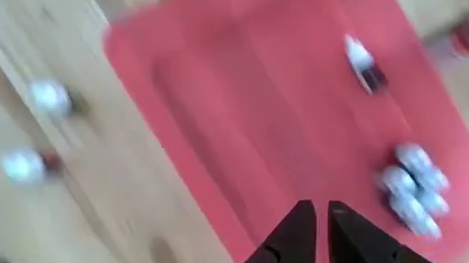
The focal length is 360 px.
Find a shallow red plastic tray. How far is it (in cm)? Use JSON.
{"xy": [275, 132], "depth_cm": 29.8}
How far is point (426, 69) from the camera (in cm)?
25.1
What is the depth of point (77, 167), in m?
0.279
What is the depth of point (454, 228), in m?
0.267
